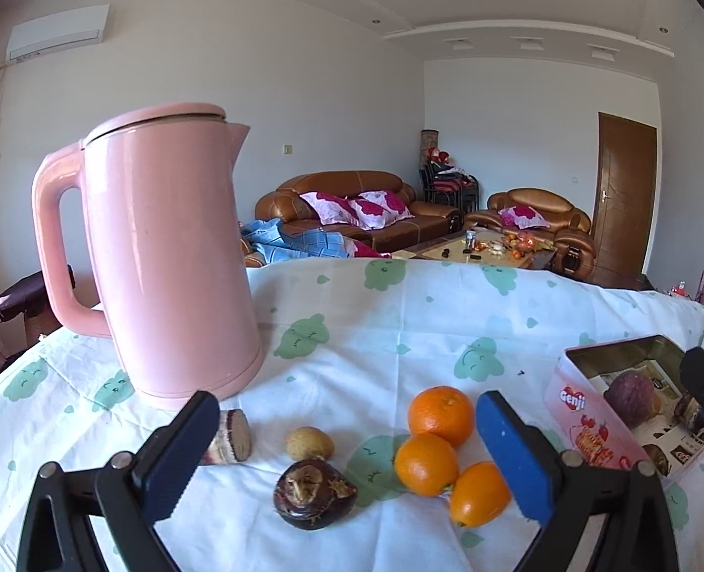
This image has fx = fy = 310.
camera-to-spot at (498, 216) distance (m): 3.16
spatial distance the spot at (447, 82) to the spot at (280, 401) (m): 4.98
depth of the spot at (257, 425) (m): 0.20
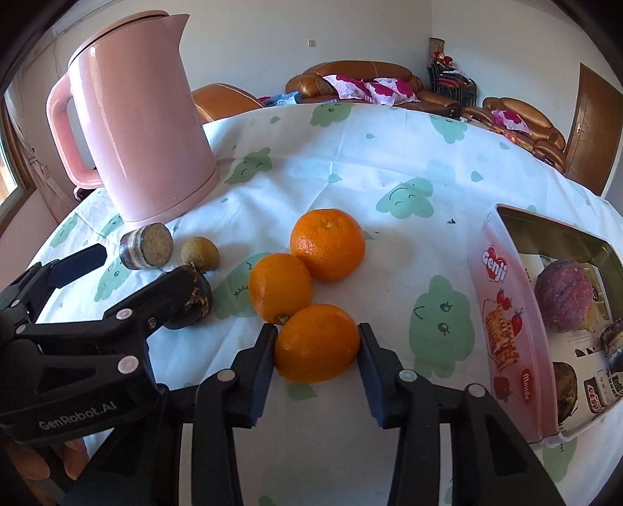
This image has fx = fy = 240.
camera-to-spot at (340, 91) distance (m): 1.74
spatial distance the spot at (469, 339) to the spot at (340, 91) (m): 2.33
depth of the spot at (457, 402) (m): 0.06
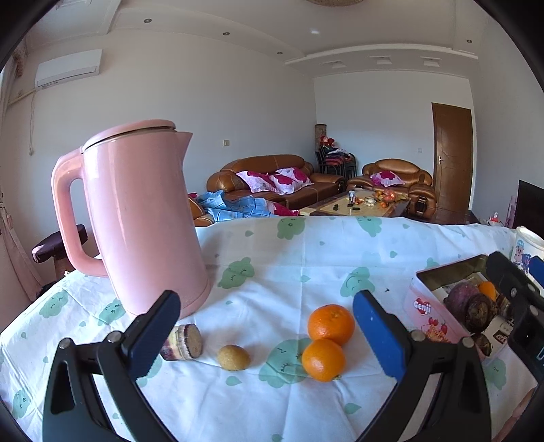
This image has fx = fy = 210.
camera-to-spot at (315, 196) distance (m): 2.68
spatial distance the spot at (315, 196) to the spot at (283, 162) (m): 0.90
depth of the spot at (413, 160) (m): 3.12
